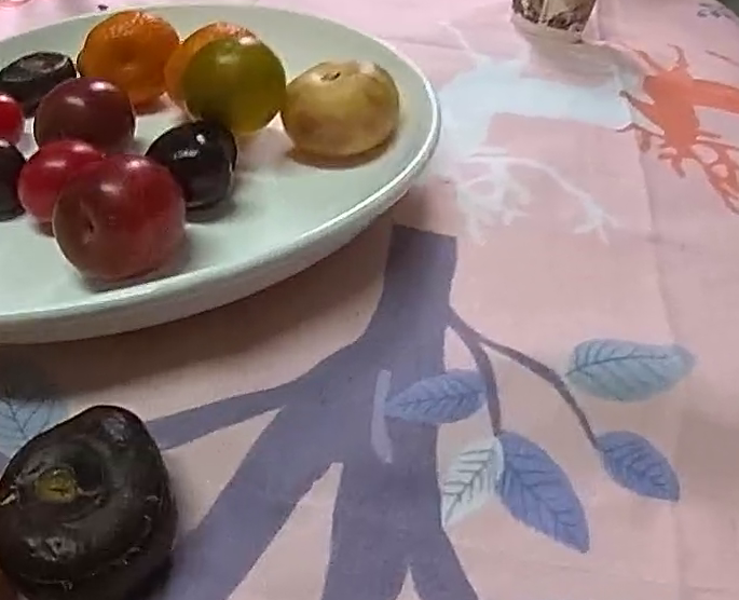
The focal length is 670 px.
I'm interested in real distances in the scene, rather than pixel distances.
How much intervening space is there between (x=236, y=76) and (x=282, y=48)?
100 mm

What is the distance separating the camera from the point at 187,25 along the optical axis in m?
0.328

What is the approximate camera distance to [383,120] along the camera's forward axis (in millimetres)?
246

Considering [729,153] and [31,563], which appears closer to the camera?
[31,563]

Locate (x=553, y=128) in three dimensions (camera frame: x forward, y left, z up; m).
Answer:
(0.307, -0.090, 0.085)

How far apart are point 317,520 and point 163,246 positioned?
0.092m

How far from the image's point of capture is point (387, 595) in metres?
0.137

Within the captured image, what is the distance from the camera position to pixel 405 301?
0.209m

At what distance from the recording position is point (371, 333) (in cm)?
19.5

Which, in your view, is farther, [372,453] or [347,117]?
[347,117]

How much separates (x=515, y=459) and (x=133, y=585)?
0.326 ft

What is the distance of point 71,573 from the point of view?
0.376 feet

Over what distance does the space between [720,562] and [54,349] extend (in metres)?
0.198

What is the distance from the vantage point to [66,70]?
0.290 meters

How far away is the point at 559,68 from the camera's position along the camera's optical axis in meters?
0.371

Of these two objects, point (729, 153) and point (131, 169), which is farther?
point (729, 153)

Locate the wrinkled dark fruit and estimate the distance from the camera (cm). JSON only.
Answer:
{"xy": [81, 528], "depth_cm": 12.1}

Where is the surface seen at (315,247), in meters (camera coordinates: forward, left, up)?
(0.180, 0.014, 0.014)
